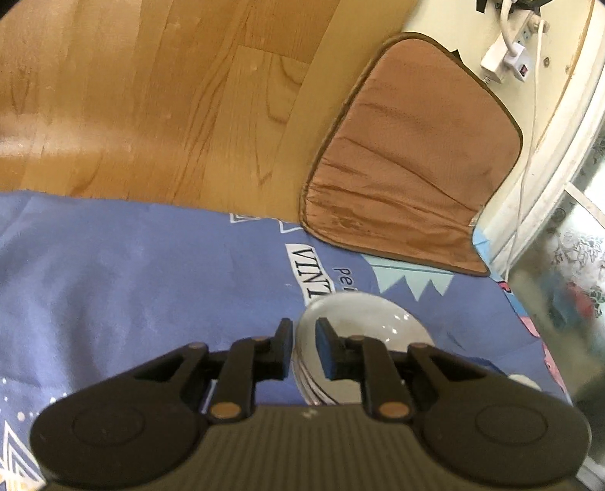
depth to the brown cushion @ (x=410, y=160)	15 in.
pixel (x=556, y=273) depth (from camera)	16 in.
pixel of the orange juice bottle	Not in frame.
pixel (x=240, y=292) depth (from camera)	9 in.
